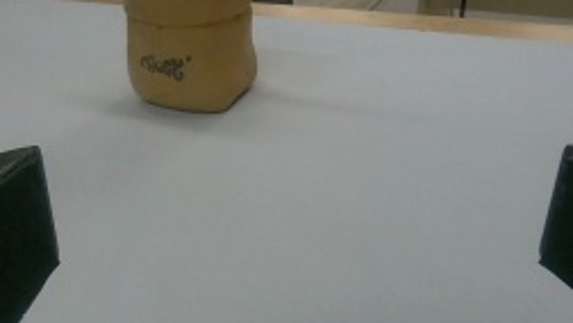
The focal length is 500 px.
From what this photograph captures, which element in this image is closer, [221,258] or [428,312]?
[428,312]

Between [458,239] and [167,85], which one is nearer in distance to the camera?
[458,239]

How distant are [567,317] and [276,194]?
0.129 metres

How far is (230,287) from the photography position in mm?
193

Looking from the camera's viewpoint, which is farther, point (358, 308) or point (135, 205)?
point (135, 205)

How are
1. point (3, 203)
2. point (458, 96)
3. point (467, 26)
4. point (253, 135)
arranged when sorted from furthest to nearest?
1. point (467, 26)
2. point (458, 96)
3. point (253, 135)
4. point (3, 203)

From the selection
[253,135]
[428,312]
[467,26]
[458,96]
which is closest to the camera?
[428,312]

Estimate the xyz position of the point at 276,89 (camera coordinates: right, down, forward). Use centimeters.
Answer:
(-0.7, -4.9, 34.0)

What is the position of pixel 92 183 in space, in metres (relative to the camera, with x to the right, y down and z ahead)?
(-0.104, 0.012, 0.259)

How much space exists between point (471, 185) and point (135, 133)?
7.65 inches

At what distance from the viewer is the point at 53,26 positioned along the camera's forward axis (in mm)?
493

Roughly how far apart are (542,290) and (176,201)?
0.530 feet

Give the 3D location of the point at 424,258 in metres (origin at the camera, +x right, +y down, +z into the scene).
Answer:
(0.055, 0.039, 0.200)

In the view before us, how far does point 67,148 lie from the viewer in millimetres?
289

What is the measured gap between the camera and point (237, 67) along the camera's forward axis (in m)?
0.311

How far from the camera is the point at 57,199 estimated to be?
0.249 metres

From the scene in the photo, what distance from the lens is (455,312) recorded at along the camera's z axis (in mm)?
177

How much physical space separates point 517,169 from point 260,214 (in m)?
0.129

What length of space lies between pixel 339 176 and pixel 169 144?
0.103 m

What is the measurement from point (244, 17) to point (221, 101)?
0.053m

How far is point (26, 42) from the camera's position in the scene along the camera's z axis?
1.492ft

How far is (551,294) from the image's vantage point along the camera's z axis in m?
0.182

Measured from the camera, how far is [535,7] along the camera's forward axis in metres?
1.433
